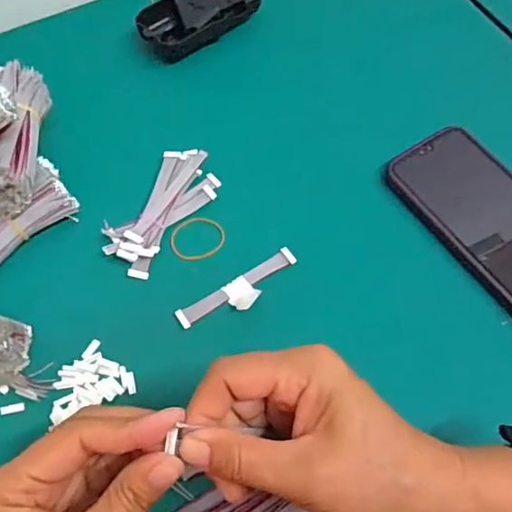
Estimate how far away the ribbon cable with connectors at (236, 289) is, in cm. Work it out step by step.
Opposite edges: (182, 327), (296, 259)
Physical size ≈ 8.9 cm
Size in the image = √((296 − 182)² + (327 − 259)²) = 133 px
Focal length ≈ 520 px
Distance = focal length × physical size ÷ size in the image = 520 × 8.9 ÷ 133 = 34.8 cm
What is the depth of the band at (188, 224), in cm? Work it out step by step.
Opposite edges: (169, 239), (225, 239)
Physical size ≈ 4.0 cm
Size in the image = 225 − 169 = 56 px
Distance = focal length × physical size ÷ size in the image = 520 × 4.0 ÷ 56 = 37.1 cm
